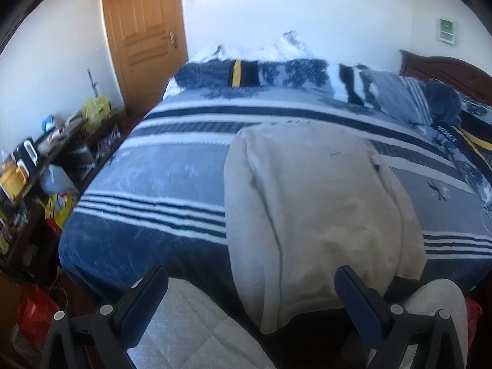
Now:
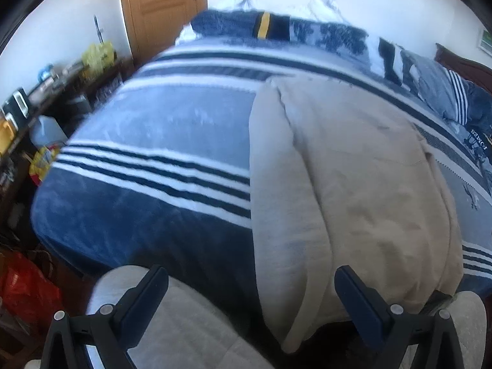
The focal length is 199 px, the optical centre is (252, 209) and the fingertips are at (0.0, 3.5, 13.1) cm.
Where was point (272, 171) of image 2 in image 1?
[239, 205]
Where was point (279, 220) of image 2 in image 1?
[244, 237]
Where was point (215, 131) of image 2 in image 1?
[200, 180]
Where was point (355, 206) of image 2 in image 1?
[304, 221]
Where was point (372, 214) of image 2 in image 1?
[319, 225]
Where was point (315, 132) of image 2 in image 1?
[270, 172]
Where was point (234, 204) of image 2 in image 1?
[215, 230]
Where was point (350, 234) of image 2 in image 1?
[299, 242]
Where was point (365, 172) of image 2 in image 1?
[312, 194]
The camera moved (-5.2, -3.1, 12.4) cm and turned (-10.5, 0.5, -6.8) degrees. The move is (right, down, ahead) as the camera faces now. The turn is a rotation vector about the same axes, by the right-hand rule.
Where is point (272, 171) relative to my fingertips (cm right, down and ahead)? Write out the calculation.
Same point in image 1: (239, 205)
Lens distortion: small
With the camera's turn undone = (239, 205) rotated by (10.5, -0.5, 6.8) degrees = (240, 166)
Disparity in x = 240 − 272 = -32 px
Pixels from centre = 240 − 252 = -12 px
Depth = (focal length × move right − pixels from centre × move ahead) / disparity = (199 × (-5.2) − (-12) × 12.4) / (-32) = (-1034.8 − (-148.8)) / (-32) = -886 / (-32) = 27.7 cm
Right of the camera = (x − centre x) × depth / focal length = (272 − 252) × 27.7 / 199 = 2.8 cm
Down from the camera = (y − centre y) × depth / focal length = (171 − 209) × 27.7 / 199 = -5.3 cm
From the fingertips = (right, down, depth) − fingertips = (2.8, -5.3, 27.7) − (0.0, 3.5, 13.1) = (2.8, -8.8, 14.6) cm
Between the fingers? no
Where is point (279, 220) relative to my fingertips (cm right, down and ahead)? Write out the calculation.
Same point in image 1: (244, 237)
Lens distortion: small
With the camera's turn undone = (244, 237) rotated by (10.5, -0.5, 6.8) degrees = (241, 199)
Disparity in x = 241 − 279 = -38 px
Pixels from centre = 241 − 252 = -11 px
Depth = (focal length × move right − pixels from centre × move ahead) / disparity = (199 × (-5.2) − (-11) × 12.4) / (-38) = (-1034.8 − (-136.4)) / (-38) = -898.4 / (-38) = 23.6 cm
Right of the camera = (x − centre x) × depth / focal length = (279 − 252) × 23.6 / 199 = 3.2 cm
Down from the camera = (y − centre y) × depth / focal length = (220 − 209) × 23.6 / 199 = 1.3 cm
From the fingertips = (right, down, depth) − fingertips = (3.2, 1.3, 23.6) − (0.0, 3.5, 13.1) = (3.2, -2.2, 10.5) cm
Between the fingers? no
